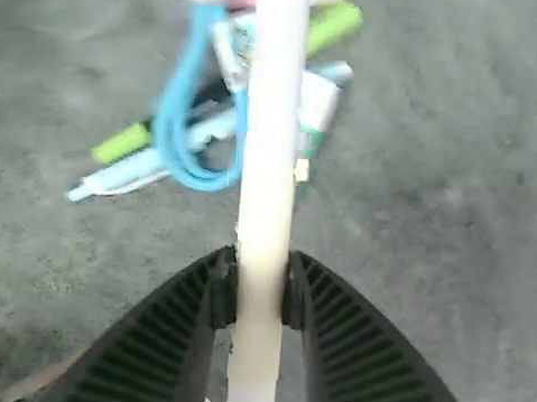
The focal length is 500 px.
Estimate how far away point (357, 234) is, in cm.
25.6
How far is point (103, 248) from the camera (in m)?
0.240
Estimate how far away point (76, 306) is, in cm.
24.1
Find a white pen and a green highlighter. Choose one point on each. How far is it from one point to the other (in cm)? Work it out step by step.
White pen: pixel (270, 86), depth ≈ 12.7 cm
Green highlighter: pixel (327, 27), depth ≈ 23.6 cm
Offset across the image ≈ 5.4 cm
Depth offset = 23.6 - 12.7 = 10.9 cm
Straight-line distance = sqrt(offset across the image^2 + depth offset^2) = sqrt(5.4^2 + 10.9^2) = 12.2 cm
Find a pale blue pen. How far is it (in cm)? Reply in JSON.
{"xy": [114, 178], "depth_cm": 22.9}
